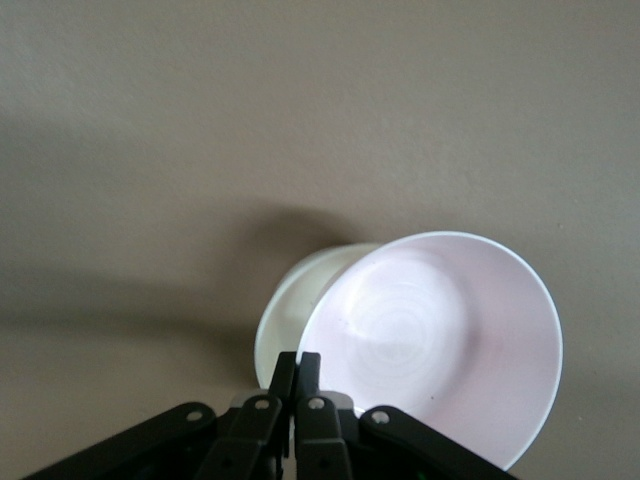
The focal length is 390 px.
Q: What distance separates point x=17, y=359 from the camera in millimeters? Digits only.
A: 209
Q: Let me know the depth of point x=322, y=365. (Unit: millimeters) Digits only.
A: 199
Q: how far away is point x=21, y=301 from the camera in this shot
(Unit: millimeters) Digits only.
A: 204
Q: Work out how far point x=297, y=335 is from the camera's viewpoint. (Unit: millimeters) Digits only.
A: 215
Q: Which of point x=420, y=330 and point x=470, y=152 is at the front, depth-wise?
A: point x=420, y=330
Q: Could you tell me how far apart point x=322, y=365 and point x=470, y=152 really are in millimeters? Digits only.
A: 161
